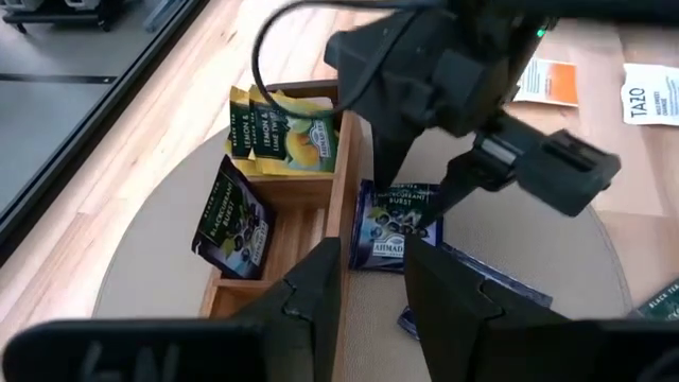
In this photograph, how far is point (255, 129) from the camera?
23.8cm

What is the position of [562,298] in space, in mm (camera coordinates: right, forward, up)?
(137, 212, -65)

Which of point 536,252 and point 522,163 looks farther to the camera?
point 536,252

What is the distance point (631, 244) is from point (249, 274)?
253 mm

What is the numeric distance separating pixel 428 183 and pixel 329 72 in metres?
0.180

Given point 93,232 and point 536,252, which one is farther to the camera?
point 93,232

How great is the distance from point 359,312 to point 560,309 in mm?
125

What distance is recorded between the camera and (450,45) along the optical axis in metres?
0.147

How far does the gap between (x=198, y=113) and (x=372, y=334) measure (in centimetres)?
30.0

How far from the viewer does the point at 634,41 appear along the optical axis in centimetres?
32.5

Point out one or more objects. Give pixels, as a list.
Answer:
- wooden tray (318, 227)

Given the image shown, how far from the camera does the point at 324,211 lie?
271 mm

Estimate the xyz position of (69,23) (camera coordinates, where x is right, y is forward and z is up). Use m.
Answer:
(-2.027, 2.528, 1.266)

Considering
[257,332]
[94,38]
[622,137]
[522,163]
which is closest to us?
[257,332]

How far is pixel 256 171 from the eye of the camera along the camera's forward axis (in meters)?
0.239

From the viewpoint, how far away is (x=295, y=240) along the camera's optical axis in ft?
0.858

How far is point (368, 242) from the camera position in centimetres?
24.7

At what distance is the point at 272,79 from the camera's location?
0.391 meters
